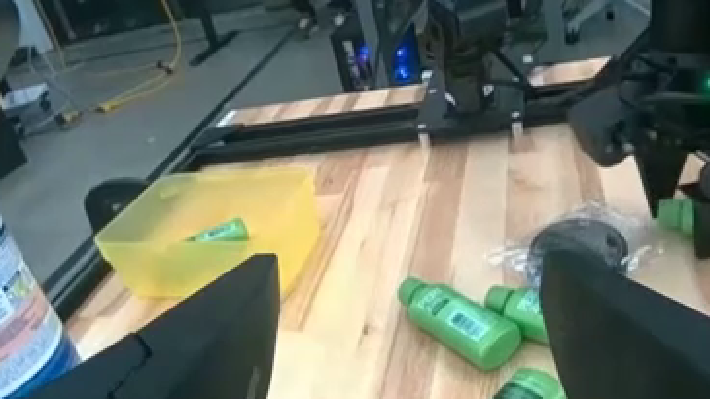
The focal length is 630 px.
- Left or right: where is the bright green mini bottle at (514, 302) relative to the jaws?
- Looks like right.
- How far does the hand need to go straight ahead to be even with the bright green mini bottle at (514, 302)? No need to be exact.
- 28 centimeters from the fingertips.
